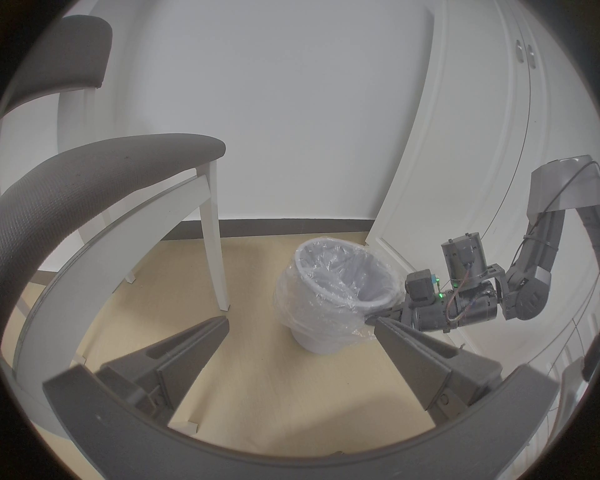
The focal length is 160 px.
i need the depth for the spot at pixel column 271, row 382
I need it in cm. 30.5 cm
Give me the range from the camera to the spot at pixel column 269, row 204. I need it in cm. 69.9 cm
Would the spot at pixel column 233, row 228 be more than 200 cm from the camera in this shot? No
depth from camera for the spot at pixel column 351, row 192
I need it in cm. 81.6 cm
Which object lies further away from the lens, the spot at pixel column 333, row 198 or the spot at pixel column 220, row 161? The spot at pixel column 333, row 198
Please report the distance between the lens and the spot at pixel column 413, row 224. I need it in cm. 52.4 cm
How long would a straight line from the spot at pixel column 269, row 204 to the spot at pixel column 271, row 382 be? I need it in cm. 64.0 cm
